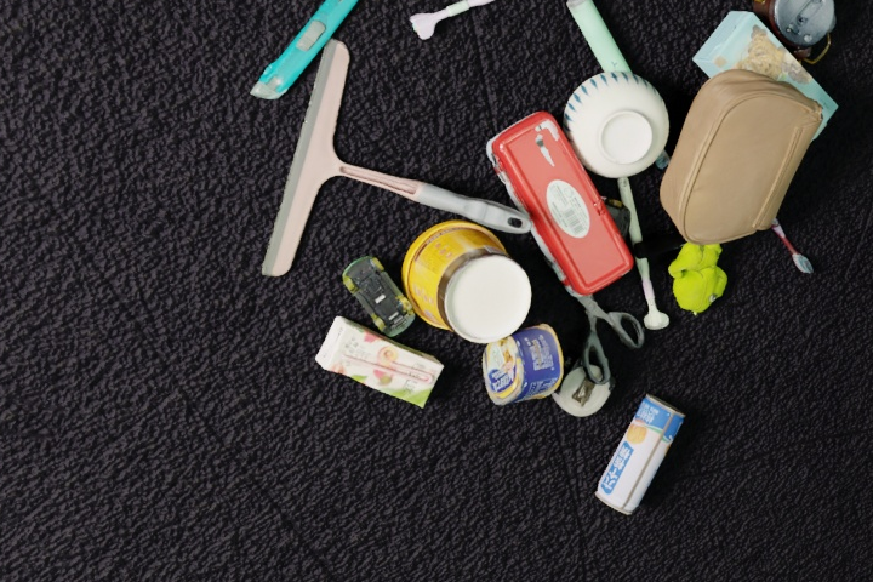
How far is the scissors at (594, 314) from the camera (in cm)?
126.3
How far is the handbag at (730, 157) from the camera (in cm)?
124.8
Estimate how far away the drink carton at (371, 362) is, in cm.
117.2
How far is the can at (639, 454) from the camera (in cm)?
131.9
